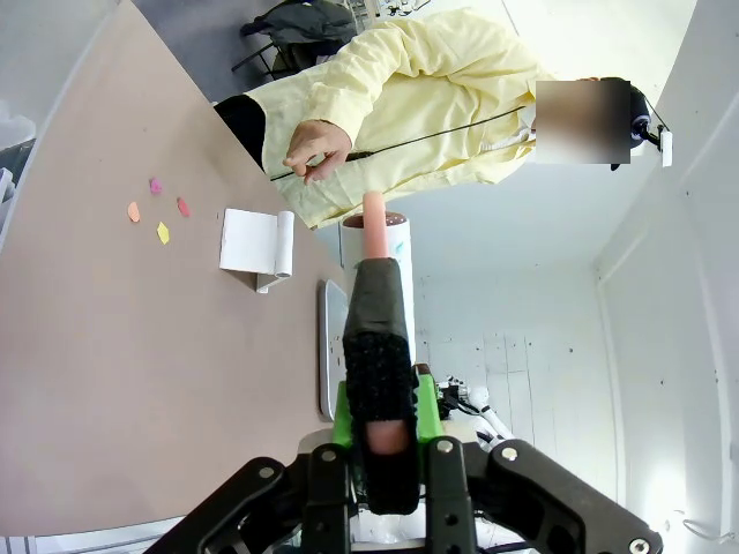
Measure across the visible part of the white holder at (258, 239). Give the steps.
True size ≈ 11.3 cm
Edge pixels: (221, 249), (293, 252)
Size in the image = √((293 - 221)² + (252 - 249)²) = 72 px
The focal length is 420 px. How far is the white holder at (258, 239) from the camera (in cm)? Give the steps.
Depth = focal length × true size / size in the image = 420 × 11.3 / 72 = 65.9 cm
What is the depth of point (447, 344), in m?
4.135
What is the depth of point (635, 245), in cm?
285.6
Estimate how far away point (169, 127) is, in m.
0.485
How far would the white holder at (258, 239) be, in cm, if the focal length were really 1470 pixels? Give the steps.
Depth = focal length × true size / size in the image = 1470 × 11.3 / 72 = 230.7 cm
